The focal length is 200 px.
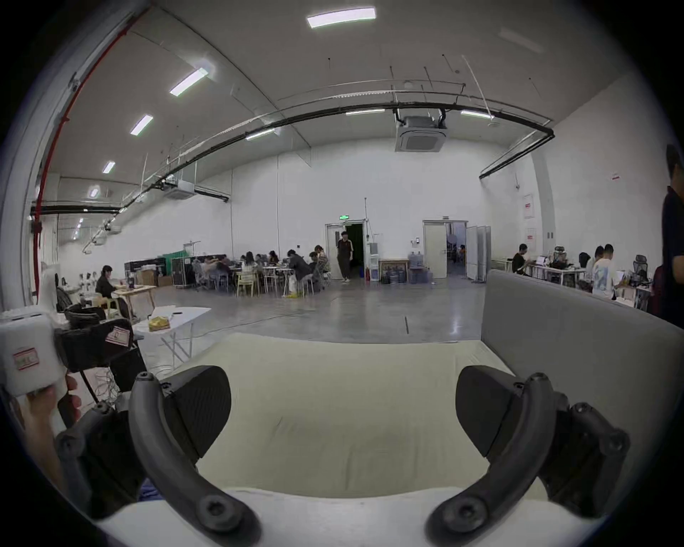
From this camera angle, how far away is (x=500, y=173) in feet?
19.417

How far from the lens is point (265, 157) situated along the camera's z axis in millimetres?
7711

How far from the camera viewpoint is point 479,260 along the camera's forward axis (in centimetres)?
576.0

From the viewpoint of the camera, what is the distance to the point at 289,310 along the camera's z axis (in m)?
4.088

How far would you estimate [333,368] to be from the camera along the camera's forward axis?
1.081 metres

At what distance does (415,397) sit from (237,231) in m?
9.510

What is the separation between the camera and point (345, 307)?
424.4cm

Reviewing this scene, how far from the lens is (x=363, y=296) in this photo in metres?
5.101

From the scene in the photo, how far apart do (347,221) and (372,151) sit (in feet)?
9.915

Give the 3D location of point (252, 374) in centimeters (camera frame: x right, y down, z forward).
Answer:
(-51.2, 57.3, 99.2)

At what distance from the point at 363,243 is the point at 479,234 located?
417.6 centimetres

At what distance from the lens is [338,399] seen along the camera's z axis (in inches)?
31.92

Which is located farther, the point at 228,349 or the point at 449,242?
the point at 449,242

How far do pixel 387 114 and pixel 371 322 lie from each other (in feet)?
21.098

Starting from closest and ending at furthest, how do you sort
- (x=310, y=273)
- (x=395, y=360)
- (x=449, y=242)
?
(x=395, y=360)
(x=310, y=273)
(x=449, y=242)

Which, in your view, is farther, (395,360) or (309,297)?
(309,297)

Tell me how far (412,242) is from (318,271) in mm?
3712

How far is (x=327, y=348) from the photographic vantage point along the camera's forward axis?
1336 mm

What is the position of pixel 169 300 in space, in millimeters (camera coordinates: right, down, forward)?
(-5402, 841, 4799)

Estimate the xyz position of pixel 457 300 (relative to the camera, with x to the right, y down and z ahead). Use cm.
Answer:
(262.3, 60.5, 412.2)

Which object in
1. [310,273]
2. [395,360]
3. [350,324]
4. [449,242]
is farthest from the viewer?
[449,242]

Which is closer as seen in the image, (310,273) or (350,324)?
(350,324)

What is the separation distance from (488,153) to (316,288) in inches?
339.48
